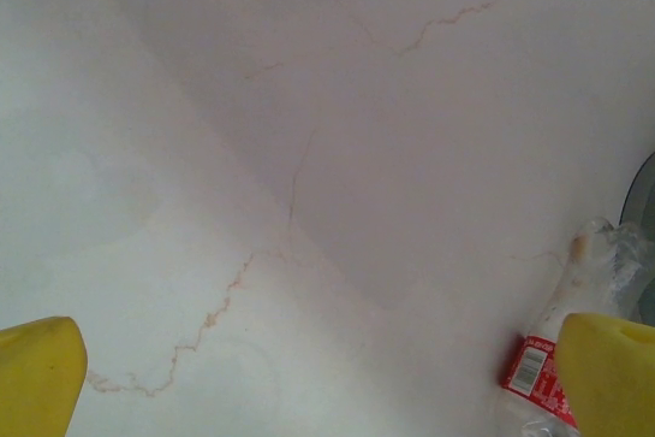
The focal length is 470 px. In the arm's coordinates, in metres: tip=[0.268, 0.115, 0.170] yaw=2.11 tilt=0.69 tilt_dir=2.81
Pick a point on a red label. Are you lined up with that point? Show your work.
Red label: pixel (533, 381)
Spot straight below the gripper: (145, 231)
Gap right in the image: about 0.259 m
Gap up in the image: about -0.130 m
Image right, in the arm's axes = (cos(yaw), sin(yaw)) = (cos(2.11), sin(2.11)) = (-0.513, 0.858)
Image up, in the arm's axes = (-sin(yaw), cos(yaw)) = (-0.858, -0.513)
Move = gap right * image right + gap up * image up = 0.259 * (-0.513, 0.858) + (-0.130) * (-0.858, -0.513) = (-0.021, 0.289) m
Goal = tip + move = (0.268, 0.115) + (-0.021, 0.289) = (0.247, 0.404) m
Distance to move = sqrt((-0.021)^2 + 0.289^2) = 0.290 m
Lined up (within 0.02 m)? 0.290 >= 0.02, so no
